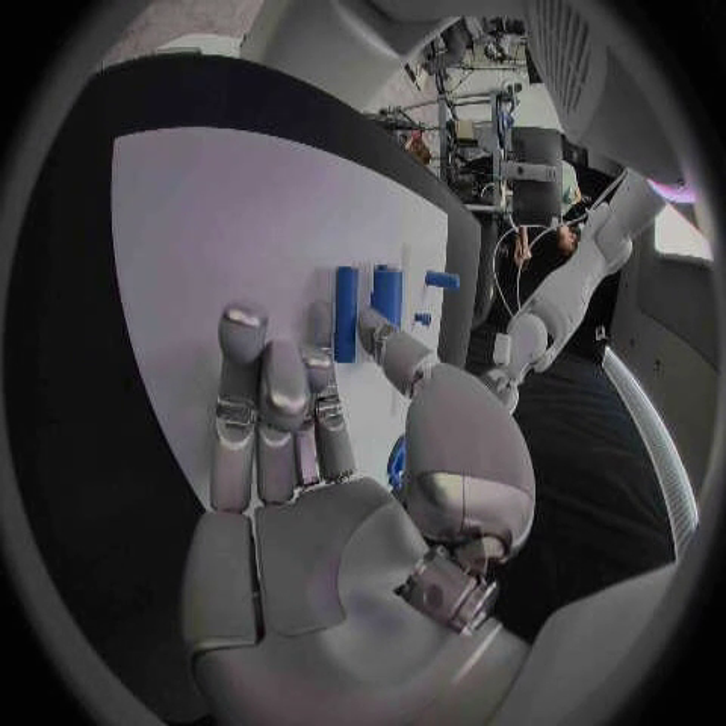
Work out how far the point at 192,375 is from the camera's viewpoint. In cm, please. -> 8.2 centimetres
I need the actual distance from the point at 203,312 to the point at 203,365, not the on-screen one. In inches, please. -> 0.8 inches
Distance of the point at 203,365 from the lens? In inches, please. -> 3.4 inches
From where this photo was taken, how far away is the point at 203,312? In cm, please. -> 8.0 centimetres
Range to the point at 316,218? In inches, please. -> 4.6 inches
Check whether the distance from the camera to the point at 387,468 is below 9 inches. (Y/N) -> N
